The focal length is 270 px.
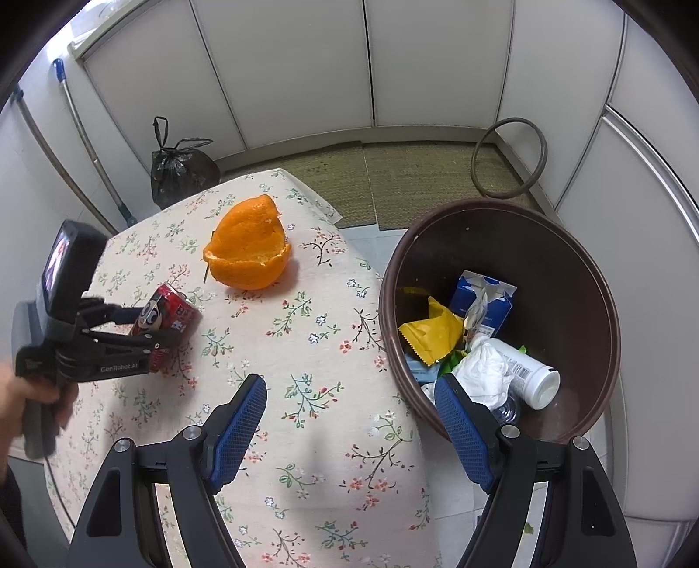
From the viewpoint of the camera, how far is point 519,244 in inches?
11.04

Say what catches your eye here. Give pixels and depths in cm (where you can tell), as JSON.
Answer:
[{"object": "ring", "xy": [509, 157]}, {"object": "can", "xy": [168, 319], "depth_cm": 21.3}, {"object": "peel", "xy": [249, 251], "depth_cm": 24.5}, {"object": "white bottle", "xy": [531, 376], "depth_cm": 24.2}, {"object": "yellow wrapper", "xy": [430, 334], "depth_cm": 31.0}, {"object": "blue carton", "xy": [497, 309], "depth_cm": 35.3}]

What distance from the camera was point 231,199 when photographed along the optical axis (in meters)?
0.34

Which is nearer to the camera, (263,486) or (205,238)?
(263,486)

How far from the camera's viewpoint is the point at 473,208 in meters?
0.26

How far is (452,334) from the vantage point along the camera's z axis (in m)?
0.33

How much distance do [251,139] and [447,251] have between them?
716 mm

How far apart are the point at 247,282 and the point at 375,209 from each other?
1.569ft

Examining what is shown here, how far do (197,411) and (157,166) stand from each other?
679mm

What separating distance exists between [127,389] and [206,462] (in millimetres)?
289

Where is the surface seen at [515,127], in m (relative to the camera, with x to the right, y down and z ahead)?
(0.471, -0.516, 0.539)

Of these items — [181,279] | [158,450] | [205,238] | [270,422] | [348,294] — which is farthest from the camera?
[205,238]

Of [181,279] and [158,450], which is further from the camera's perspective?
[181,279]

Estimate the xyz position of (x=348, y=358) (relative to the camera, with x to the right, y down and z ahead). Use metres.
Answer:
(-0.003, 0.044, 0.226)

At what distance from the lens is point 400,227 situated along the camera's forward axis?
60.5 centimetres

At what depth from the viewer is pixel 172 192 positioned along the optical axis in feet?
1.87

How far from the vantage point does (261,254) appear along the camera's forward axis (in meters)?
0.24

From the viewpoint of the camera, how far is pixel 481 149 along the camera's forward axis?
2.392 ft
